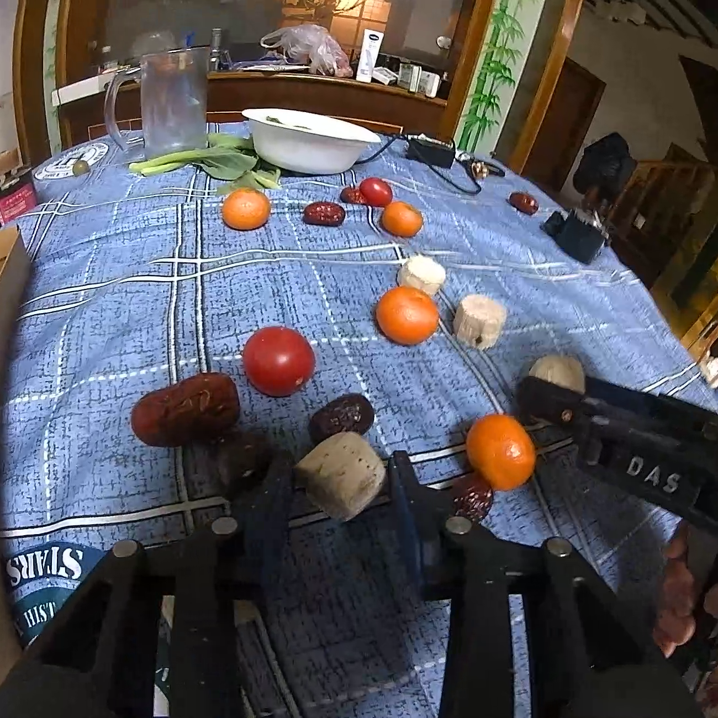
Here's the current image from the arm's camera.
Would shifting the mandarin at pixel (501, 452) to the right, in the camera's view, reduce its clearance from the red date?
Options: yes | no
no
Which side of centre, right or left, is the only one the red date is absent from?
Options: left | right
right
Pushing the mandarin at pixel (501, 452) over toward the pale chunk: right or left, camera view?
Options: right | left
left
